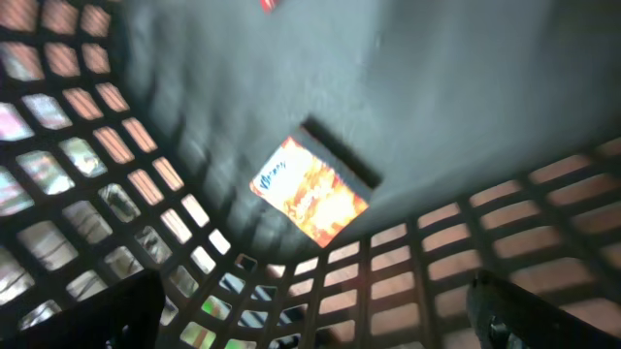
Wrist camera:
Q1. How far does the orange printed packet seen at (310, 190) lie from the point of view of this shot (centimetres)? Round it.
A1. 22

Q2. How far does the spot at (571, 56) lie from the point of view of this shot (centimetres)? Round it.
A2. 17

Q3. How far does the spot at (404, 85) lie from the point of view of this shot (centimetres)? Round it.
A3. 20

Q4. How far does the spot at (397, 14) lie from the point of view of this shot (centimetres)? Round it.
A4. 19

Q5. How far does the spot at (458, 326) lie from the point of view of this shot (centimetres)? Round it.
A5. 14

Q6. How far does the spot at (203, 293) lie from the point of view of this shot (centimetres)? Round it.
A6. 22

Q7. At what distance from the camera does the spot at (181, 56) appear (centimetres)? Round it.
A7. 23

